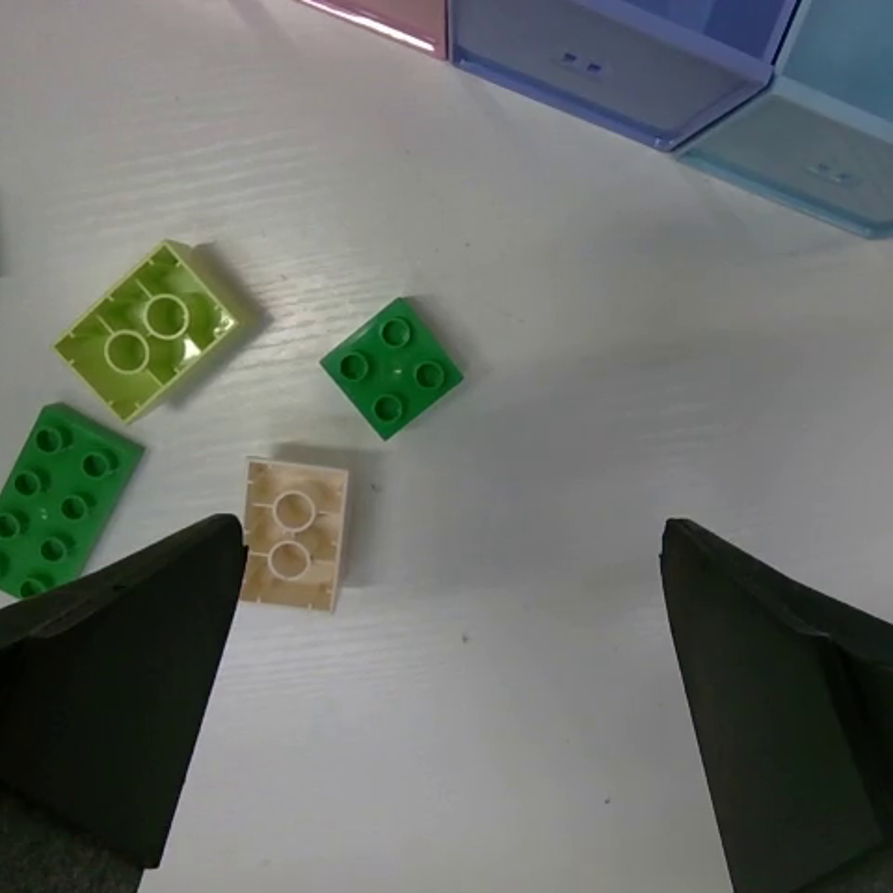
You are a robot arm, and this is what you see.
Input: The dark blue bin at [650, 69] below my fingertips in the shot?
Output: No.
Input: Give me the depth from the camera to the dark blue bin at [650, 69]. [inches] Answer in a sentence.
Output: It's about 6.8 inches away.
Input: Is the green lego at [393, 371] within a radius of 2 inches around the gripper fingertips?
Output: no
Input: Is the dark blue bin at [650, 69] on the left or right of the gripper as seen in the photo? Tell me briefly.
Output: Looks like right.
